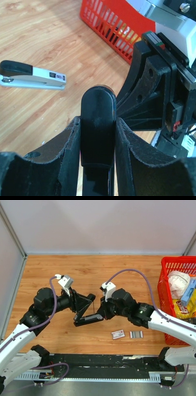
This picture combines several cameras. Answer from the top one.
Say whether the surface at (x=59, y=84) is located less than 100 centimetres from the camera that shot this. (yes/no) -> Yes.
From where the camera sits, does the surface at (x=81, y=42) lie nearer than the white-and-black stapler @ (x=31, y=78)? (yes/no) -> No.
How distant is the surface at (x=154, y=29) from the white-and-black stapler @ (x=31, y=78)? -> Around 329 millimetres.
